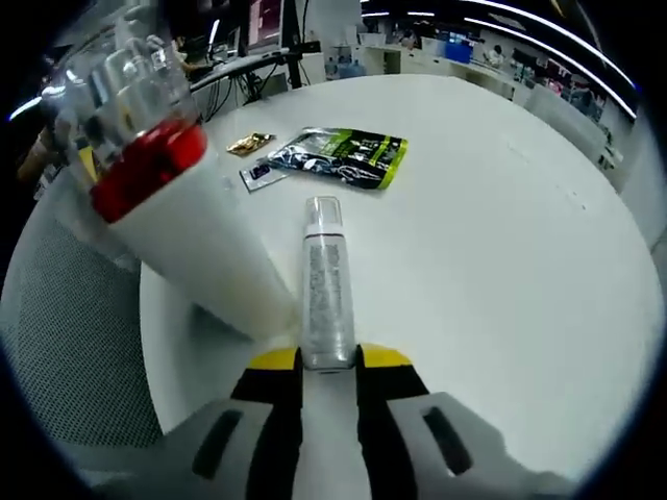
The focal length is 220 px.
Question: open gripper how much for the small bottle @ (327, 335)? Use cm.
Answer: About 2.7 cm

